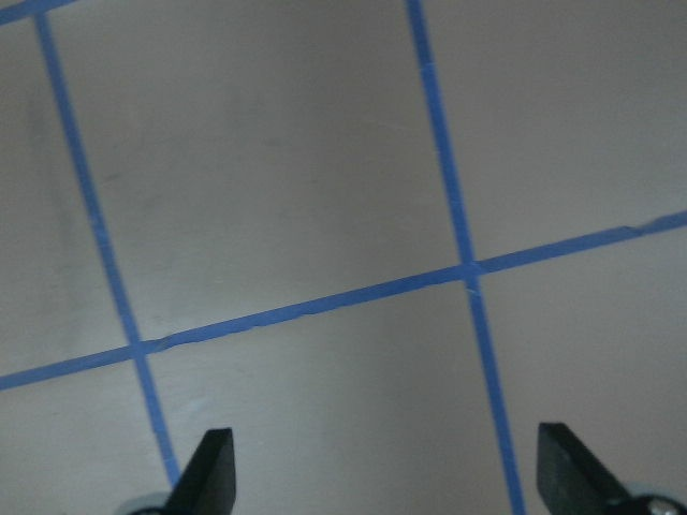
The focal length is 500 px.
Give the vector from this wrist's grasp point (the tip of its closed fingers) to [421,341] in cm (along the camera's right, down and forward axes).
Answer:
(4.0, 0.1, 18.5)

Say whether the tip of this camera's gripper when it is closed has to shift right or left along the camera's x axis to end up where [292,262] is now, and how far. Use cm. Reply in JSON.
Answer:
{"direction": "left", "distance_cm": 4.8}

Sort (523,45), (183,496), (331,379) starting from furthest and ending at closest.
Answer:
(331,379)
(523,45)
(183,496)

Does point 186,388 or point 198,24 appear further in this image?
point 186,388

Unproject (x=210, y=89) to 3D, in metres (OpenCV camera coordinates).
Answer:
(-0.088, -0.110, 0.328)

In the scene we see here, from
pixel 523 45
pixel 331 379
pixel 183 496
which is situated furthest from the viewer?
pixel 331 379

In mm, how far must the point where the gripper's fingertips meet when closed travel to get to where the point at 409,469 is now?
222

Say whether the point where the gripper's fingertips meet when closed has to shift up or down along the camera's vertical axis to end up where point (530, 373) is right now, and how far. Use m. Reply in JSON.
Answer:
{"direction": "down", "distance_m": 0.023}

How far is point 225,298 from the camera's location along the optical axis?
0.347 metres

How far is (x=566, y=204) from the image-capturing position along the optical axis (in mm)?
328

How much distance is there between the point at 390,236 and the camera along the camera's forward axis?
0.336m

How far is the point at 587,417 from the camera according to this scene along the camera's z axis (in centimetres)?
34.7

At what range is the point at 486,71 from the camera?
1.047 feet

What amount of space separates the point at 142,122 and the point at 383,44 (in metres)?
0.167

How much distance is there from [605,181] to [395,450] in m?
0.232

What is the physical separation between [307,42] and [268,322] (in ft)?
0.617

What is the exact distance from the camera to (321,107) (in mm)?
326

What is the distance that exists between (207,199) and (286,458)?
19.3 cm

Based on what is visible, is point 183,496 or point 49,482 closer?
point 183,496

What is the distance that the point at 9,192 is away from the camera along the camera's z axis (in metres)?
0.342

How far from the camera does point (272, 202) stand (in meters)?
0.336

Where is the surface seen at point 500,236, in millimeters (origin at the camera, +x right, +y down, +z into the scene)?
(103, -14, 333)

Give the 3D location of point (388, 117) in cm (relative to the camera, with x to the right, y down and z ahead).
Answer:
(2.8, -9.1, 32.5)

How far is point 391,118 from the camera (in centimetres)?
32.6

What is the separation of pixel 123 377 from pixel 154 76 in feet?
0.687

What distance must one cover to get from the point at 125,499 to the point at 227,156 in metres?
0.265

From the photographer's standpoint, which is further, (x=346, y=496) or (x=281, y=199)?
(x=346, y=496)
